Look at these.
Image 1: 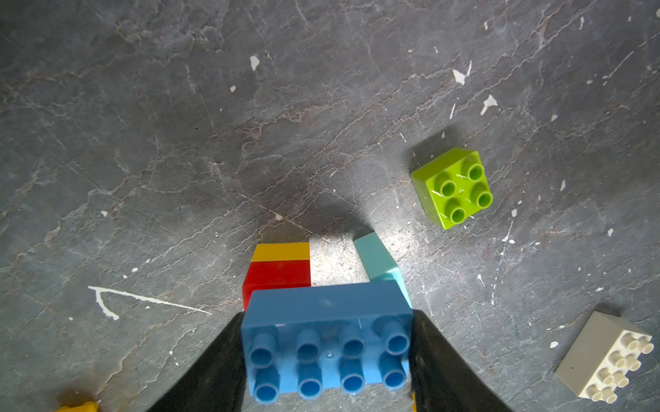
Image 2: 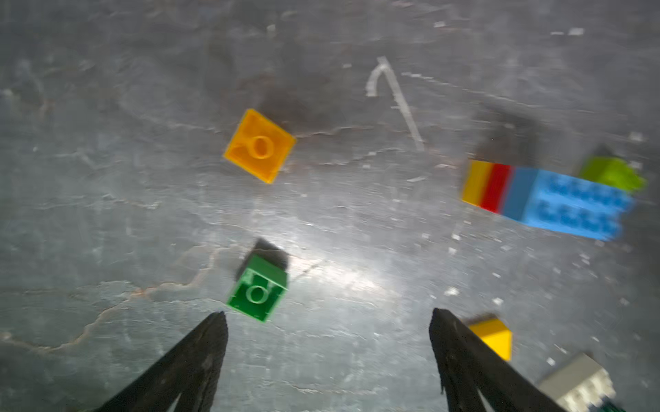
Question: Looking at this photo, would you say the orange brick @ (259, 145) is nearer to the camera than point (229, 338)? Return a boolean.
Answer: True

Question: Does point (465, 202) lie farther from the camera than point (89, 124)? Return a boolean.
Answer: True

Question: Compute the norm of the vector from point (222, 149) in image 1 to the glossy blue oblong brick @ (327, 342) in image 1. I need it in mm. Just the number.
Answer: 101

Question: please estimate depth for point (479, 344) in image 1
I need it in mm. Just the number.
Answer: 184

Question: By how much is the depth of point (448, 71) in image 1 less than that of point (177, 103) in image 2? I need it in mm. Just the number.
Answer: 24

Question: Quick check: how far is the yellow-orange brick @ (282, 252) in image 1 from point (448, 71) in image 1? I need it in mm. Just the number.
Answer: 130

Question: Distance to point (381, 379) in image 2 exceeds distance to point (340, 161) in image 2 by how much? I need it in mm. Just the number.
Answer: 49

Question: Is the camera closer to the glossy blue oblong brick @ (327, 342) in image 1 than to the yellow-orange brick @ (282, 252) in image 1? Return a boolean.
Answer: True

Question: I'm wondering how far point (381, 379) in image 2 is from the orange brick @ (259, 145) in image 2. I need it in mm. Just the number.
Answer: 230

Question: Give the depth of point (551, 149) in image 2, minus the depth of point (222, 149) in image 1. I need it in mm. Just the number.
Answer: 72

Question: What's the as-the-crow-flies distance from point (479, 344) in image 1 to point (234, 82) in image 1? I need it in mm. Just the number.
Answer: 245

